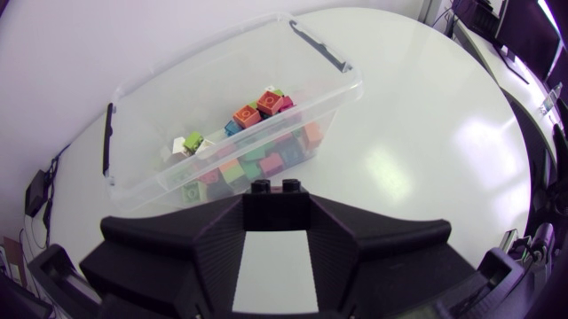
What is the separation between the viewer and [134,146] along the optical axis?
218 millimetres

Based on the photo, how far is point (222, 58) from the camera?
271 mm

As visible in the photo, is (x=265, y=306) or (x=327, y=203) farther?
(x=265, y=306)

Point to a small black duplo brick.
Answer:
(271, 190)

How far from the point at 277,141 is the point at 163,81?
0.19 metres

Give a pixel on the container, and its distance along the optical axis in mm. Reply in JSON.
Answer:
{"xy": [222, 53], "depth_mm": 265}

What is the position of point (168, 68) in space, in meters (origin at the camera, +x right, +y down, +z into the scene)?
(-0.153, -0.108, 0.242)

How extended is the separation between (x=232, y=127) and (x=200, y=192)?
13.6 cm

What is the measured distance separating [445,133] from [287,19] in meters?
0.39

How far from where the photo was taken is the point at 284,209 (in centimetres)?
9.3

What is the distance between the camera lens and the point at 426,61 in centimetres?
43.0

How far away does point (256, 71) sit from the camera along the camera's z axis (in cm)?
31.5

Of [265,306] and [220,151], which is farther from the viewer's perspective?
[265,306]

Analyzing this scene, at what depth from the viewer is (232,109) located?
0.35 m

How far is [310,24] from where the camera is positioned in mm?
534

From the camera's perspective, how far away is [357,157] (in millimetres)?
322

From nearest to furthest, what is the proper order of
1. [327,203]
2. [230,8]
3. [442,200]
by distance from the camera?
1. [327,203]
2. [442,200]
3. [230,8]

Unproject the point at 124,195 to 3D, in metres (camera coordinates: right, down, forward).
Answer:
(-0.134, 0.045, 0.138)

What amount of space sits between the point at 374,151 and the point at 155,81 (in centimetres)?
37.0
